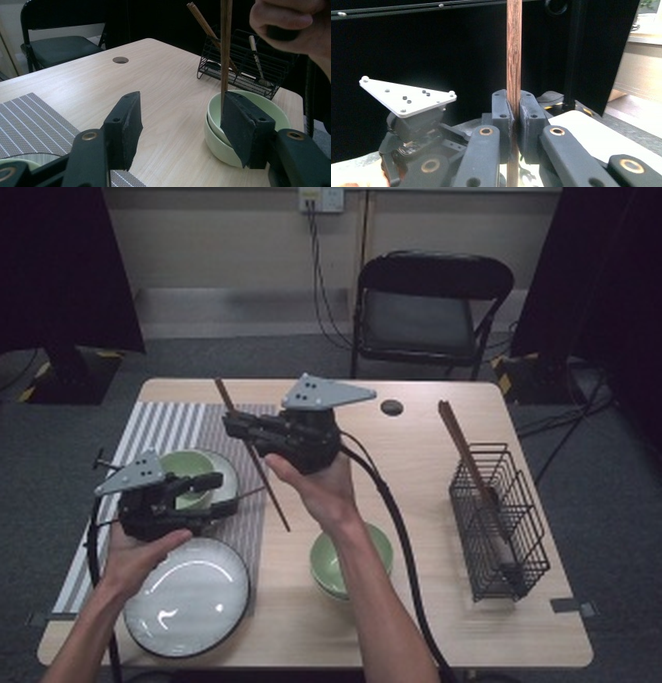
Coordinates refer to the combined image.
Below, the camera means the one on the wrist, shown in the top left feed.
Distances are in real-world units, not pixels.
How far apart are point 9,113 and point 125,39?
1.43 meters

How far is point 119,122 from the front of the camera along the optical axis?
7.0 cm

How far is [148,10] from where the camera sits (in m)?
1.38

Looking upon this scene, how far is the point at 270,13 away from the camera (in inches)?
5.45

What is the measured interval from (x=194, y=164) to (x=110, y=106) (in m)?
0.20

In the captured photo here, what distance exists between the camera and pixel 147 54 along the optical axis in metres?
0.60

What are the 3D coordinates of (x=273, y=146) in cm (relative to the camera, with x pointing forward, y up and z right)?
(6.7, -2.1, 4.3)

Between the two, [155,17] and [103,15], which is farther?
[155,17]

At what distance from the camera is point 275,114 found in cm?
27.8

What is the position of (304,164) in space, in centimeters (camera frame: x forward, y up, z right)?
(5.1, -2.2, 4.2)

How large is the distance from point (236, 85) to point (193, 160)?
0.28 meters

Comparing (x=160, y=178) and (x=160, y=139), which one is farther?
(x=160, y=139)

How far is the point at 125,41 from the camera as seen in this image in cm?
163.5

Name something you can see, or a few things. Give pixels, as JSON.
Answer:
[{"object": "stacked green bowls", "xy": [218, 129]}, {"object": "chopstick", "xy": [225, 50]}]

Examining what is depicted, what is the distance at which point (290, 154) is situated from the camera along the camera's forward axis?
55 millimetres

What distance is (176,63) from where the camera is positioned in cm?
57.1

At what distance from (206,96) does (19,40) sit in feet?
4.84

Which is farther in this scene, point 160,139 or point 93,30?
point 93,30
